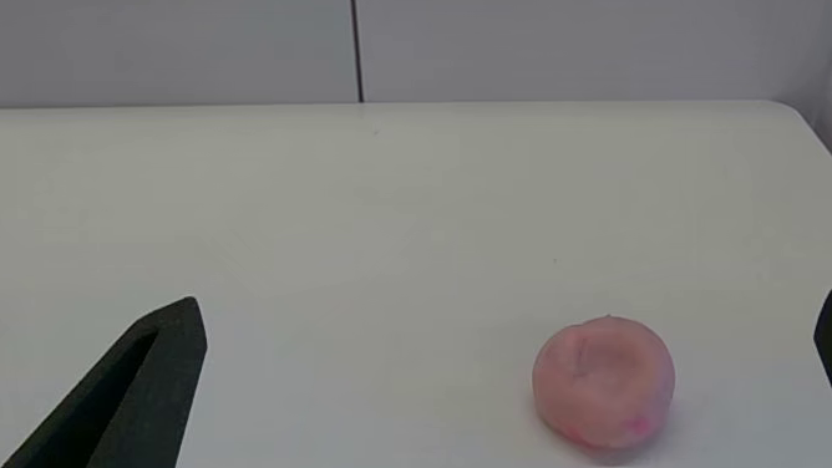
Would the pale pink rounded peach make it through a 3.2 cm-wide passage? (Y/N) N
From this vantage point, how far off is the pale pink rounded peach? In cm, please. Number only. 33.8
